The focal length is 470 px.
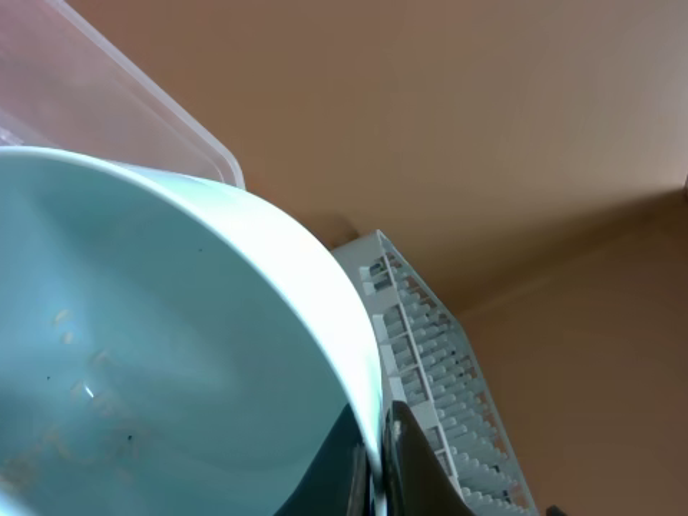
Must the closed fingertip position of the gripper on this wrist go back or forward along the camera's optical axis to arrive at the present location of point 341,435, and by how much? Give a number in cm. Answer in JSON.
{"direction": "back", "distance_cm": 1.9}

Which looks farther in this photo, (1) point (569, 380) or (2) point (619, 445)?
(1) point (569, 380)

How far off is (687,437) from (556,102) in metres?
0.759

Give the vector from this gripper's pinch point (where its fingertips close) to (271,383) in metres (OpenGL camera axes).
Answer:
(-0.028, -0.003, -0.043)

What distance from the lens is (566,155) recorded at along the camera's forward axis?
85.5 cm

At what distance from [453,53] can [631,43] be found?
30.8 centimetres

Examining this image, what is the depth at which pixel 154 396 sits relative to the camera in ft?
0.475

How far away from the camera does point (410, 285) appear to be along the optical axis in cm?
94.3

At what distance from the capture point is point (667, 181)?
40.56 inches

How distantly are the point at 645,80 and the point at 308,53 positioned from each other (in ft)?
1.941

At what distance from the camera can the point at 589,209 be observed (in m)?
1.040

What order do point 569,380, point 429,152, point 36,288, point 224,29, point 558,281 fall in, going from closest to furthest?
point 36,288 < point 224,29 < point 429,152 < point 569,380 < point 558,281

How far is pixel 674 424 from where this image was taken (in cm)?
93.4

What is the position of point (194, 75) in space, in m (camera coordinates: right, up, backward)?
(-0.170, 0.210, -0.545)

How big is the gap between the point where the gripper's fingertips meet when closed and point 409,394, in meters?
0.551

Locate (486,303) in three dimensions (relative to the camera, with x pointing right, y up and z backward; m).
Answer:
(0.389, -0.123, -1.237)

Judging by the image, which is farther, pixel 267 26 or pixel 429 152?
pixel 429 152

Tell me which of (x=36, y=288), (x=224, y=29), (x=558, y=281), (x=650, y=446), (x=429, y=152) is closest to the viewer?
(x=36, y=288)

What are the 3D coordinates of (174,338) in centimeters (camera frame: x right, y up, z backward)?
(-5.0, -2.4, -14.2)

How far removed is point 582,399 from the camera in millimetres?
1041

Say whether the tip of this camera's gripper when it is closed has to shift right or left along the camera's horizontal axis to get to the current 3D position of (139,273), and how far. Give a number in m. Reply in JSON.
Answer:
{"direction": "left", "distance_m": 0.063}

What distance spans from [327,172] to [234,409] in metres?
0.610

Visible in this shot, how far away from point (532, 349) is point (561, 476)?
29.7 cm

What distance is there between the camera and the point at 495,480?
0.819 m

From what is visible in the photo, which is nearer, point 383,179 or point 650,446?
point 383,179

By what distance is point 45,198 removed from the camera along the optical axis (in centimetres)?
10.5

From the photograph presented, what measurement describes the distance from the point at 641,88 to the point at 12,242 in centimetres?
92.4
